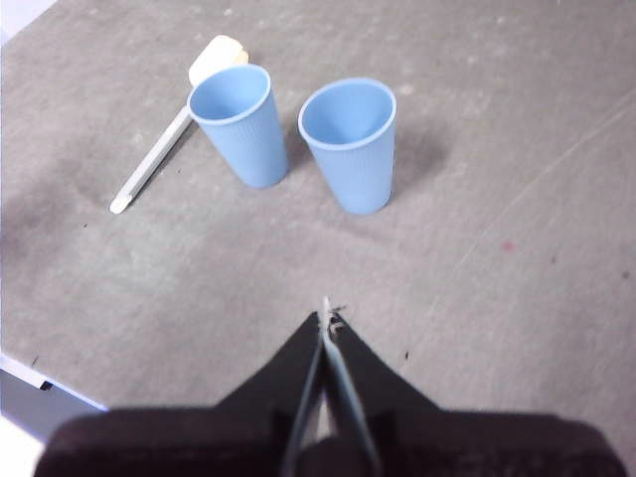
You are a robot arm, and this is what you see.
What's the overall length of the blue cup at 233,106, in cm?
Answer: 11.6 centimeters
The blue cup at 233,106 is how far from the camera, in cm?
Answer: 46.4 centimeters
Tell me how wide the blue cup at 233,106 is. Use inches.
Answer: 2.8 inches
